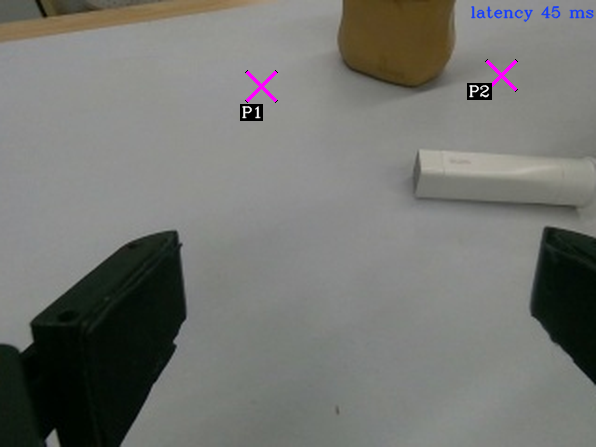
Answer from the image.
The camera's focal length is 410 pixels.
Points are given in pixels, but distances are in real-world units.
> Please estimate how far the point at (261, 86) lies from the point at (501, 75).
18.3cm
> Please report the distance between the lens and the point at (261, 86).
28.8cm
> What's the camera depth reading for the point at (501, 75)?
30.1cm
